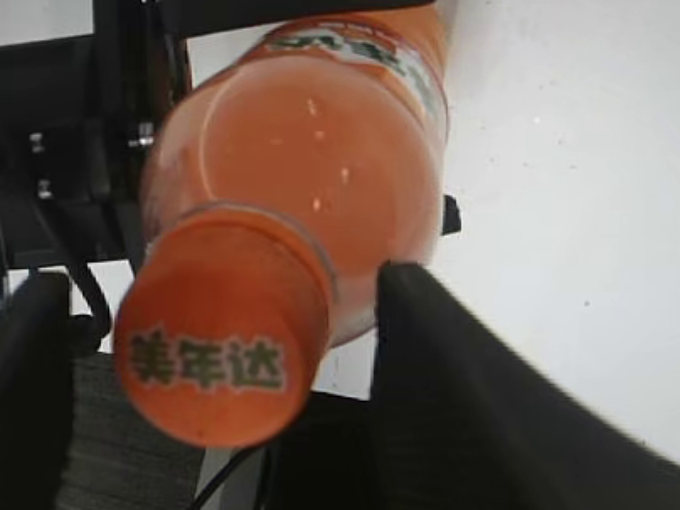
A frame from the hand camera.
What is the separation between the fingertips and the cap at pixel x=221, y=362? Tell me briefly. Right now, the cap at pixel x=221, y=362 is 1.3 centimeters from the gripper tips.
